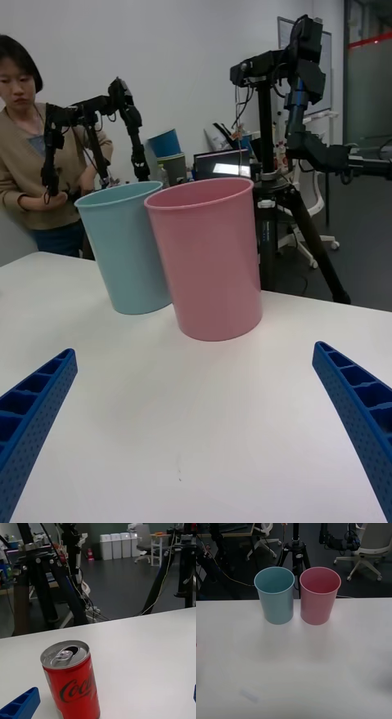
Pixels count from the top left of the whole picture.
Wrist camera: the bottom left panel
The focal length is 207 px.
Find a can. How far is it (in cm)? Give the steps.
Pixel: (71, 687)
Opposite edges: (51, 691), (95, 682)
Apparent span = sqrt((95 - 51)^2 + (691 - 682)^2) = 45 px
Physical span: about 4.9 cm
Distance from the camera = focal length * physical span / apparent span = 207 * 4.9 / 45 = 22.5 cm
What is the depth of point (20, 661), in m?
0.39
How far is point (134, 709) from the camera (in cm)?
26.9
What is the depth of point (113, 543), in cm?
614.9
